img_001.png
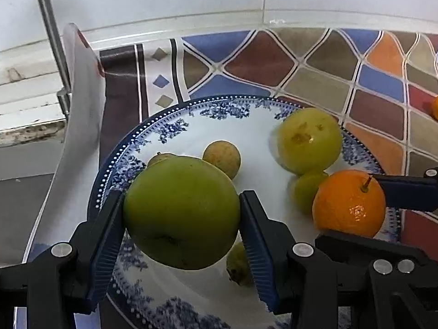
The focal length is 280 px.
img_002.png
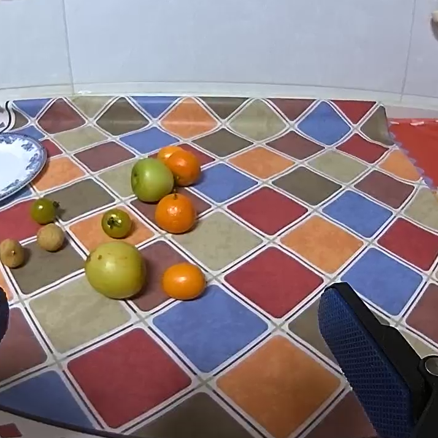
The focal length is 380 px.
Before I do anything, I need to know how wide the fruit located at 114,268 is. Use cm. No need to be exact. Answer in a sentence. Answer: The real width of the fruit located at 114,268 is roughly 5 cm.
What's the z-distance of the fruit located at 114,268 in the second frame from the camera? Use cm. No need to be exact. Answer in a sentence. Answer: Relative to the camera, the fruit located at 114,268 in the second frame sits at a depth of 29 cm.
